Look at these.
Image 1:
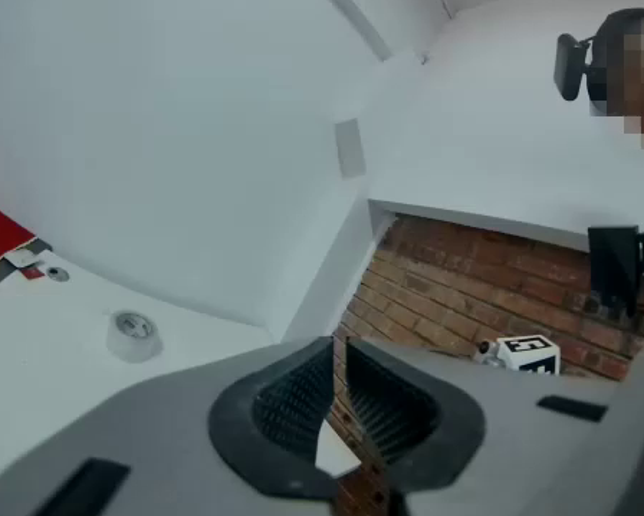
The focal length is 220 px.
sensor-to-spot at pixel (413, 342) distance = 66.5 centimeters
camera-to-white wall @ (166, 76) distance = 48.8 centimeters
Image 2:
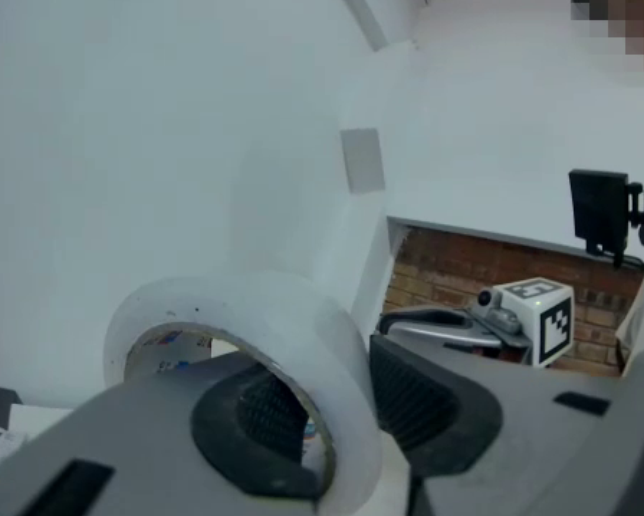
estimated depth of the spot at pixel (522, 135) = 53.0 centimeters
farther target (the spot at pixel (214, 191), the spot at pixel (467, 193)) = the spot at pixel (467, 193)
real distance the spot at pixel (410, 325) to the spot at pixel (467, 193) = 68.6 centimeters
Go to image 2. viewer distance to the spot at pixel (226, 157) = 47.9 centimeters
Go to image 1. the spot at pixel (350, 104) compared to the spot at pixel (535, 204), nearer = the spot at pixel (535, 204)
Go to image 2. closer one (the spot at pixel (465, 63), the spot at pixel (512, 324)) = the spot at pixel (512, 324)
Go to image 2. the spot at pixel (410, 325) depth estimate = 18.4 centimeters
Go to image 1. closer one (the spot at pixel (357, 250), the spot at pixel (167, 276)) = the spot at pixel (167, 276)
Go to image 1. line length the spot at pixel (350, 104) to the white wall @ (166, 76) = 73.8 centimeters
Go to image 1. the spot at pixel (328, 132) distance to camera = 85.4 centimeters
